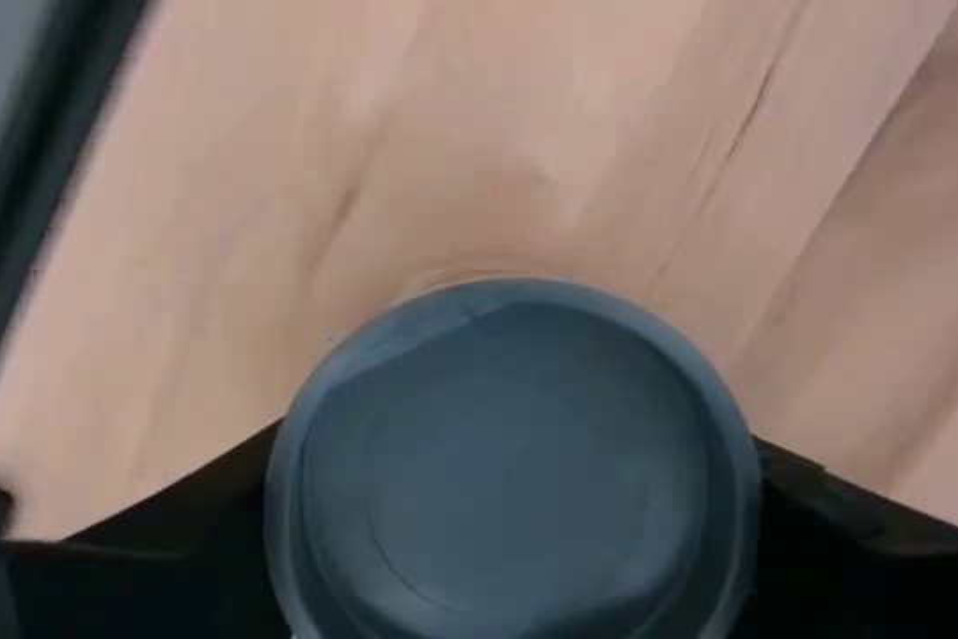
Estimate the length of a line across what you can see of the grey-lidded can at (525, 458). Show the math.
Physical size ~ 6.3 cm
Edges: (270, 458), (756, 458)
Apparent size = 756 - 270 = 486 px
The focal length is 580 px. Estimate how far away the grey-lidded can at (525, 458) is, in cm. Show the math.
Distance = focal length * physical size / apparent size = 580 * 6.3 / 486 = 7.5 cm
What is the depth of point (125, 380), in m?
0.122
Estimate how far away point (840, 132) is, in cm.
11.5
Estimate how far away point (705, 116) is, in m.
0.114
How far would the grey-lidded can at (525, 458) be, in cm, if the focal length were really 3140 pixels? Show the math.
Distance = focal length * physical size / apparent size = 3140 * 6.3 / 486 = 40.7 cm
